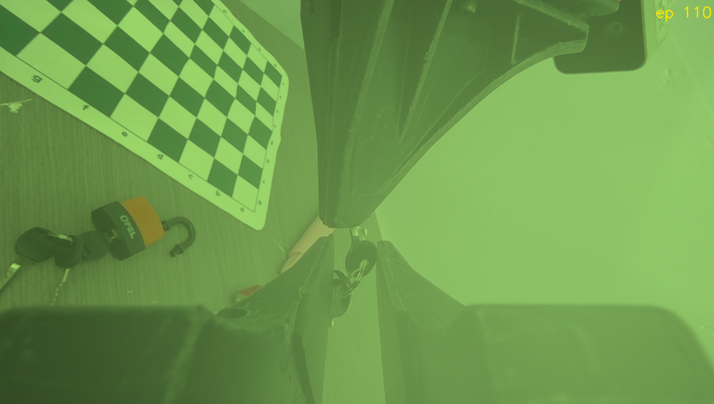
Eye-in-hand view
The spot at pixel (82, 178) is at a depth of 30cm.
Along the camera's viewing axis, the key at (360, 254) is 14cm out.
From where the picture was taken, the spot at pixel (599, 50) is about 17cm away.
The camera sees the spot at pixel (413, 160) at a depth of 13cm.
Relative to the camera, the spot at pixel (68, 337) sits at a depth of 3cm.
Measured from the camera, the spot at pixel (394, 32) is 11cm away.
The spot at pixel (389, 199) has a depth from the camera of 80cm.
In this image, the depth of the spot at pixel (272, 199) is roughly 50cm.
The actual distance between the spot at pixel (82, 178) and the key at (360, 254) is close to 29cm.
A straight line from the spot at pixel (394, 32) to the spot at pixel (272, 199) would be 42cm long.
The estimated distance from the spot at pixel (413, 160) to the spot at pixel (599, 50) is 12cm.
